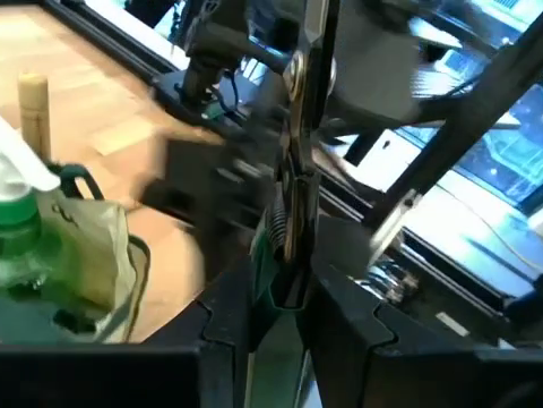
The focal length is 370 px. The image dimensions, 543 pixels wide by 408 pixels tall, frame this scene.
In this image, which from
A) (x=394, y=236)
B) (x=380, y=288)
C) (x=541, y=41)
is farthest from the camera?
(x=380, y=288)

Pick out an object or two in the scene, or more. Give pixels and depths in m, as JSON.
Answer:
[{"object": "pruning shears", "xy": [267, 266], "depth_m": 0.093}, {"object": "green sprayer", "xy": [0, 194], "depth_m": 0.199}]

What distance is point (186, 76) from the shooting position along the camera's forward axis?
0.58 meters

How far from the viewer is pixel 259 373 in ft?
0.30

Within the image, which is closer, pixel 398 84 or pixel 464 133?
pixel 398 84

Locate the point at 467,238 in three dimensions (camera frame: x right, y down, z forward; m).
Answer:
(1.311, 0.233, 2.563)

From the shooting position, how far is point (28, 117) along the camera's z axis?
0.716 feet

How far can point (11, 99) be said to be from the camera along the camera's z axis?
458 mm

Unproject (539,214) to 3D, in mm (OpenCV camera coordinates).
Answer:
(2067, 85, 3001)

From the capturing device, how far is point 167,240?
41.0cm

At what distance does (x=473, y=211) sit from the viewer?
114.25 inches

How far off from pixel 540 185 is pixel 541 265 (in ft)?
2.18

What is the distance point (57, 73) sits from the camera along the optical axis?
1.756 feet

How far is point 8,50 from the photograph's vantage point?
1.718 feet

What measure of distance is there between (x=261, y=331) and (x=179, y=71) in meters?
0.64

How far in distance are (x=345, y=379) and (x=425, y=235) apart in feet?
1.93

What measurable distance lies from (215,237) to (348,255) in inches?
3.69

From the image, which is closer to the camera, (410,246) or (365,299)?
(365,299)
